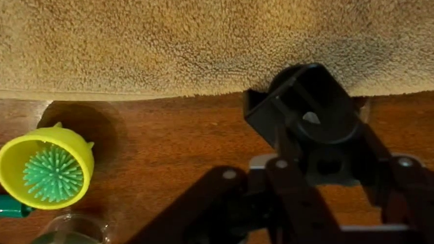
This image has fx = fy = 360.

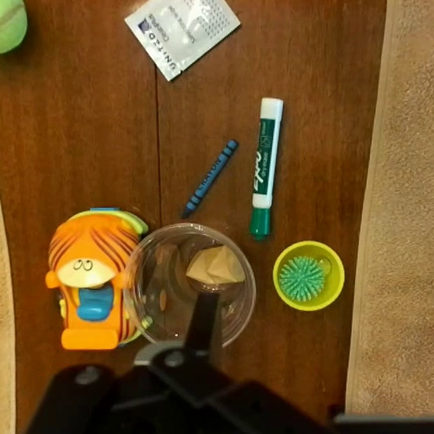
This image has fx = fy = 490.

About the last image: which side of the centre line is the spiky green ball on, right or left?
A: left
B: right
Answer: B: right
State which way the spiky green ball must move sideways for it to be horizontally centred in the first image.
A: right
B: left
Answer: A: right
